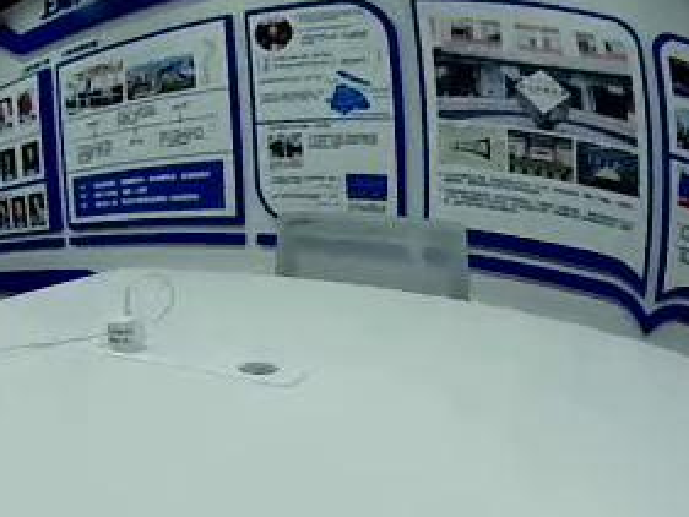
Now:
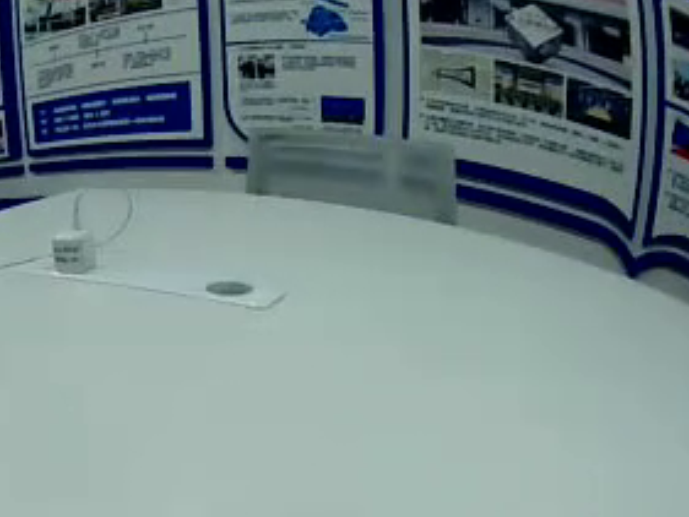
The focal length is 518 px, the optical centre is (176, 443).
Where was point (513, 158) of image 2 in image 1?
[529, 225]
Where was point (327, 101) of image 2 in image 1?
[352, 179]
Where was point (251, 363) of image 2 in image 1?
[273, 431]
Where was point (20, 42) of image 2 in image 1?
[61, 117]
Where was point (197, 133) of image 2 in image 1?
[230, 211]
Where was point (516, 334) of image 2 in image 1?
[503, 399]
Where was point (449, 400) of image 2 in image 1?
[433, 457]
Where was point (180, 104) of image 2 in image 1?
[213, 182]
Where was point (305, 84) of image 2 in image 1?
[331, 162]
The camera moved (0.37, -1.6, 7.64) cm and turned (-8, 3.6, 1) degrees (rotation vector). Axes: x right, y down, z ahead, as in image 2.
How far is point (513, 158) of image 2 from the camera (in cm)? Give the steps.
Same point in image 1: (529, 225)
Lens distortion: too large to triangulate
Depth by eye: about 136.9 cm
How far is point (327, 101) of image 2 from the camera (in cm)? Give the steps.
Same point in image 1: (352, 179)
Lens distortion: too large to triangulate
Depth by eye: about 164.6 cm
